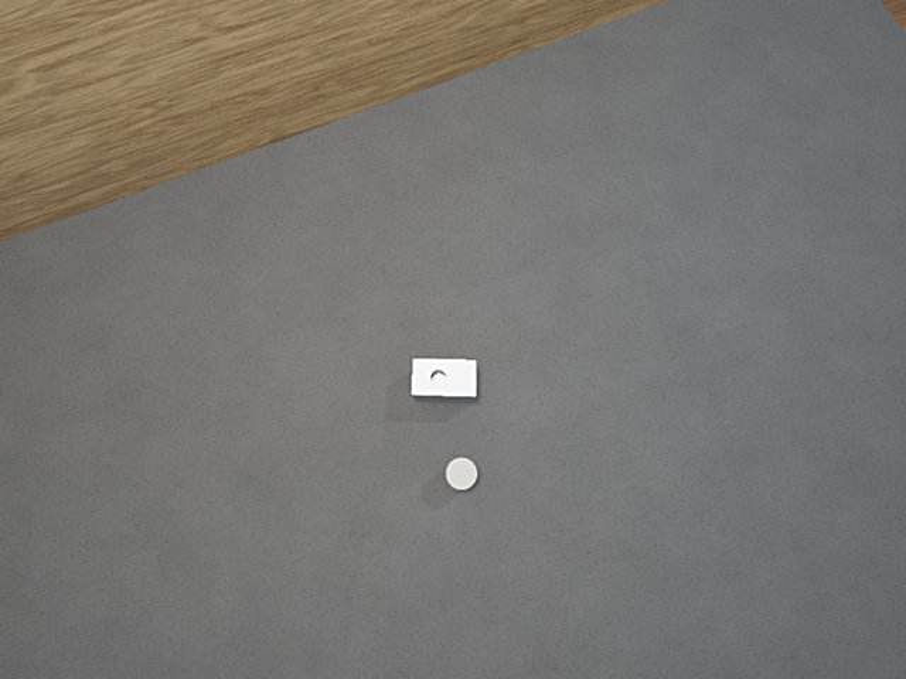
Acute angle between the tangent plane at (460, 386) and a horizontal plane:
0 deg
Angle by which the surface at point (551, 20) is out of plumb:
0 deg
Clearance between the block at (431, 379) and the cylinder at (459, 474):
6 cm
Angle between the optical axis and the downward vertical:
15 deg
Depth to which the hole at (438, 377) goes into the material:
3 cm
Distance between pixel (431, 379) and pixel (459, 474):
10 cm
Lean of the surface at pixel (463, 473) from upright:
90 deg
